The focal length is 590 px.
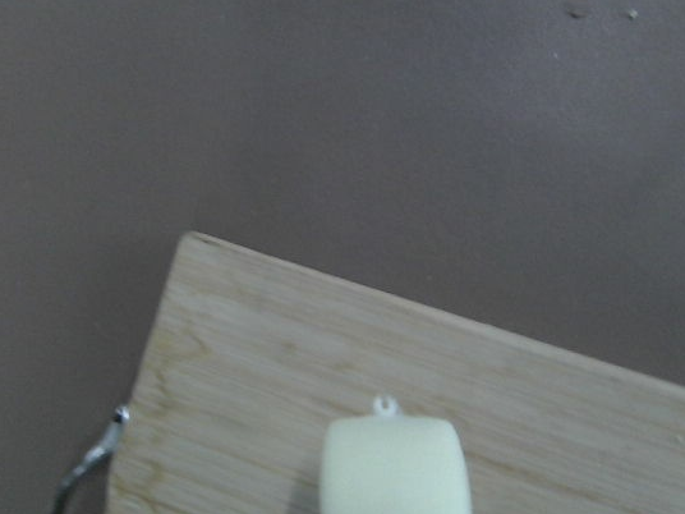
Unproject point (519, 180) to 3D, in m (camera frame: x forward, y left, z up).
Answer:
(0.205, -0.062, 0.026)

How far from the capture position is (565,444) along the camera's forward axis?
18.0cm

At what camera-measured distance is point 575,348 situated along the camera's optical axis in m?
0.199

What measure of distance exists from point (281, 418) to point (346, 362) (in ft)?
0.090

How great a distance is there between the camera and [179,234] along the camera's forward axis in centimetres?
21.6

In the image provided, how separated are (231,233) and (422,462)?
113 mm

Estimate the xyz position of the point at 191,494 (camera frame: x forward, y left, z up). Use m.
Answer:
(0.189, 0.048, -0.076)

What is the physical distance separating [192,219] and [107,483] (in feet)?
0.317

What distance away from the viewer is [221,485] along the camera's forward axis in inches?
7.43

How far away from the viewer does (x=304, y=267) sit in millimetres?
195

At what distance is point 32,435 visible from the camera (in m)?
0.216

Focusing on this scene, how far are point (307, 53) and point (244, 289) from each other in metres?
0.090

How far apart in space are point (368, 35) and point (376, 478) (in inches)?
6.06

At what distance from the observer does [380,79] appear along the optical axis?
0.697ft

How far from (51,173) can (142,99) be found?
44mm

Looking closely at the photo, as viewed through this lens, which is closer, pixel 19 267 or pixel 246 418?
pixel 246 418

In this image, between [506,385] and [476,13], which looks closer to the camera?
[506,385]

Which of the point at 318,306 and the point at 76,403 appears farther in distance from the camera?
the point at 76,403

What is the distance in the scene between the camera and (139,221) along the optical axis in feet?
0.714

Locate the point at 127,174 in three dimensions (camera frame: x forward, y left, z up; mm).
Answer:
(220, 80, 31)

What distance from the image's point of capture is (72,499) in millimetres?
209
